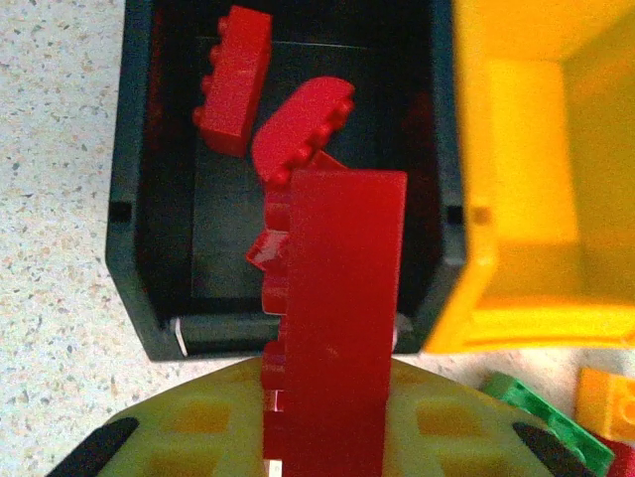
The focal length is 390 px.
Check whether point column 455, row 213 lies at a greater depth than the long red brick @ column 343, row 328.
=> yes
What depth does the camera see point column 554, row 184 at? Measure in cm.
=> 22.6 cm.
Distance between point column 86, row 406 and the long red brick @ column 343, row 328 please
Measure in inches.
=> Close to 6.9 in.
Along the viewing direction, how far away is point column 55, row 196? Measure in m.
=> Roughly 0.195 m from the viewpoint.
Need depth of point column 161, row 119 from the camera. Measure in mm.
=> I'd estimate 145 mm.
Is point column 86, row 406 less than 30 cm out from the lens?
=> yes
